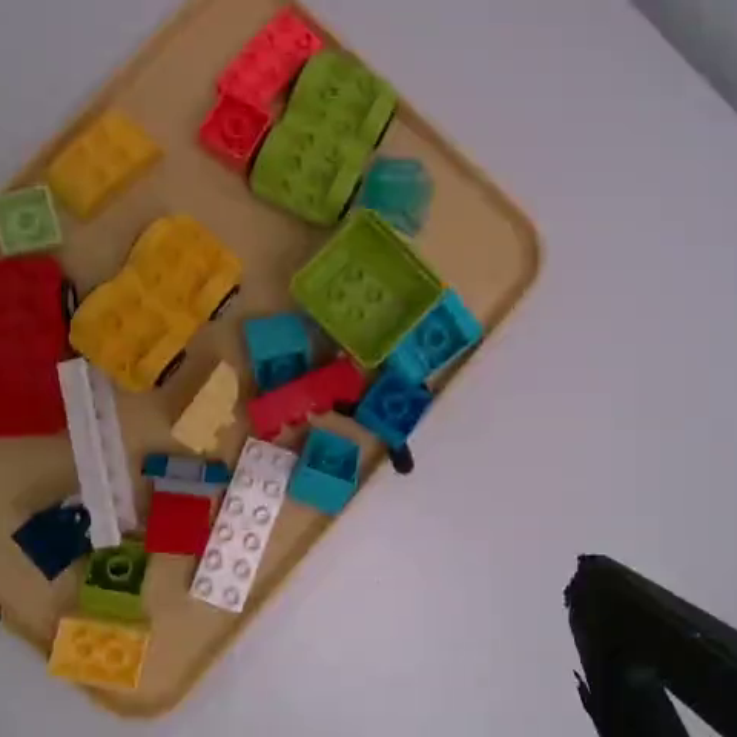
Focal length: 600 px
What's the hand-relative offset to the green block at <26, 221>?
Left by 6 in, up by 0 in, forward by 10 in.

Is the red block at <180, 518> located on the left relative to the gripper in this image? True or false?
True.

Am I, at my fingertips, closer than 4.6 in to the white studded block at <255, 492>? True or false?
False.

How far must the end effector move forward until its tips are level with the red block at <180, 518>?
7 in.

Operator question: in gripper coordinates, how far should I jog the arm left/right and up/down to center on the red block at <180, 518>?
Left by 2 in, down by 6 in.

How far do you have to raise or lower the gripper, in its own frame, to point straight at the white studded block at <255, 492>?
Down by 5 in.

